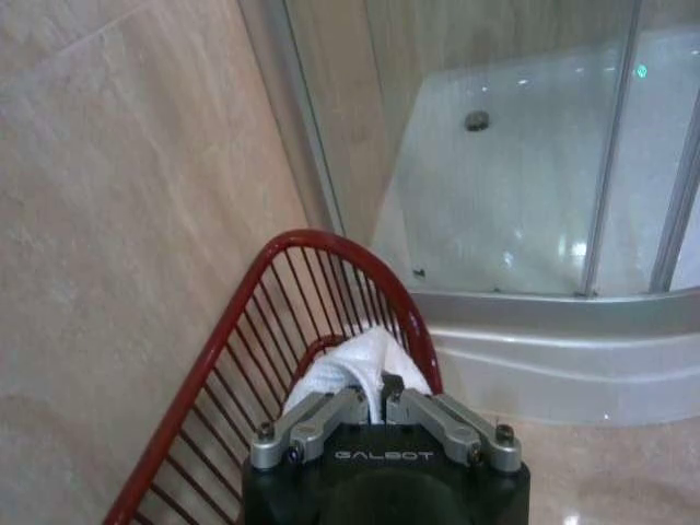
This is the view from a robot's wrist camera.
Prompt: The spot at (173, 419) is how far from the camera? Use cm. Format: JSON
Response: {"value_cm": 29.4}

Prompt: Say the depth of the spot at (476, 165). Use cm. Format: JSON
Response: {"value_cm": 41.3}

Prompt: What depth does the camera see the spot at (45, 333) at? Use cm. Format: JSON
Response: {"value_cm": 22.1}

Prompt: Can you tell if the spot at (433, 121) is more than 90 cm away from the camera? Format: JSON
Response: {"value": false}

